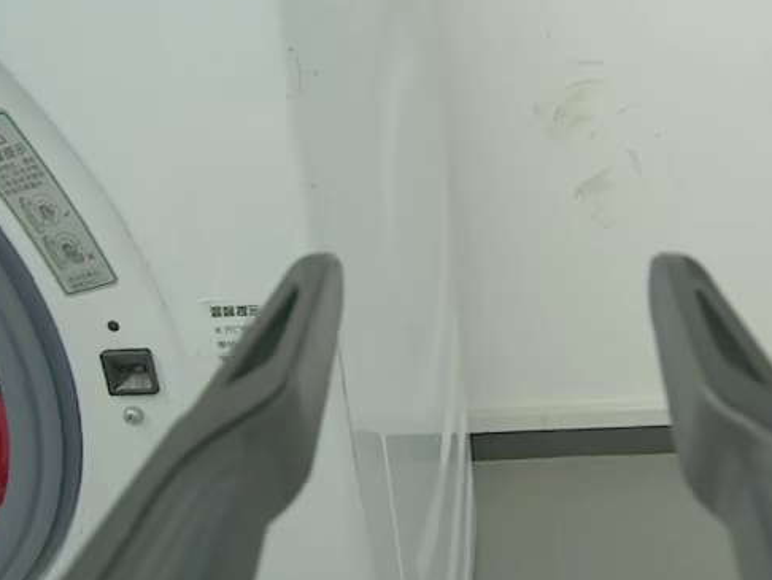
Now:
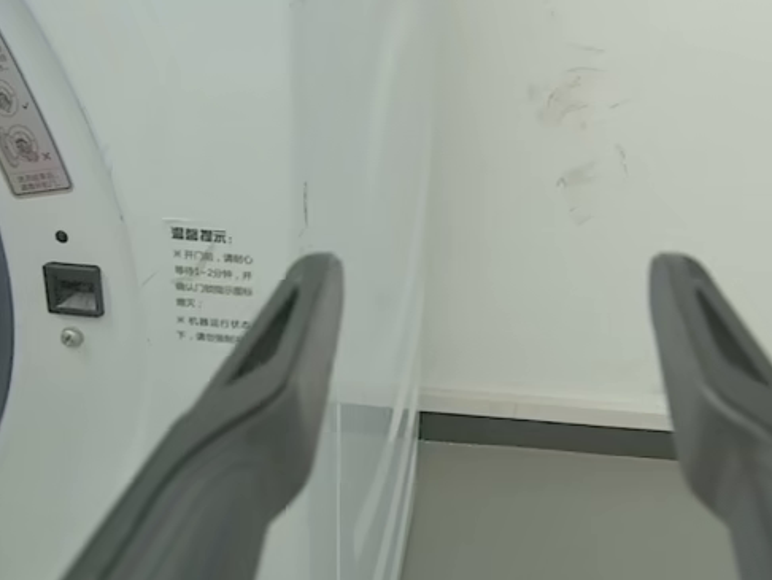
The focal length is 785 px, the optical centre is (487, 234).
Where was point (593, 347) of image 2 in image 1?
[630, 350]
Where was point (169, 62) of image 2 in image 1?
[188, 160]
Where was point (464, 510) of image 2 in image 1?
[525, 526]
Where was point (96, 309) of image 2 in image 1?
[151, 387]
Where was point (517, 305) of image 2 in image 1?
[550, 319]
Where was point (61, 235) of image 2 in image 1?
[112, 325]
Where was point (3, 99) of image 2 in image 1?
[46, 210]
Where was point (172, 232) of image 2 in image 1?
[210, 311]
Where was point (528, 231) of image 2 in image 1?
[551, 245]
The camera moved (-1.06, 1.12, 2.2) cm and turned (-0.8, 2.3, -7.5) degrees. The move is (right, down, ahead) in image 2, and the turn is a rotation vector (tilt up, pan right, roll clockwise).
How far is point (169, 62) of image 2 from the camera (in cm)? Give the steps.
Match in image 1: (188, 160)
Lens distortion: small
With the camera's turn undone = (188, 160) rotated by (0.8, -2.3, 7.5) degrees = (164, 106)
Parallax in y = 106 - 62 = 44 px
Pixels from centre = 106 - 234 = -128 px
Depth = (focal length * move down - pixels from centre * move ahead) / parallax = (785 * 1.12 - (-128) * 2.2) / 44 = (879.2 - (-281.6)) / 44 = 1160.8 / 44 = 26.4 cm
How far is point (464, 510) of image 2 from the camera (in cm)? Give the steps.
Match in image 1: (525, 526)
Lens distortion: small
With the camera's turn undone = (525, 526) rotated by (0.8, -2.3, 7.5) degrees = (456, 514)
Parallax in x = 456 - 464 = -8 px, too small to triangulate
Estimated depth ≈ 91.2 cm
